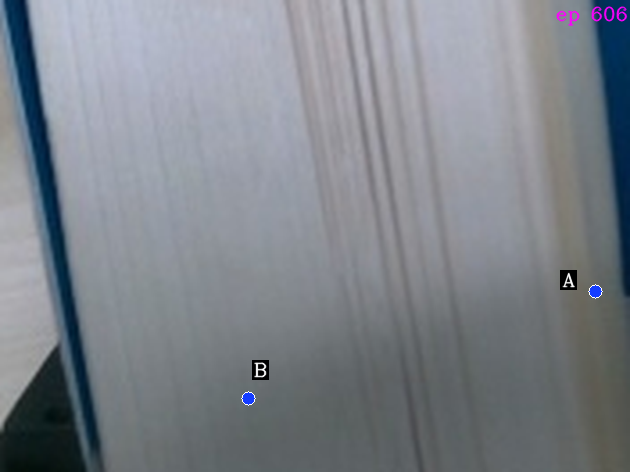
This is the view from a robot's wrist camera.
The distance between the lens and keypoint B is 3in.
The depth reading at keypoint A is 3in.
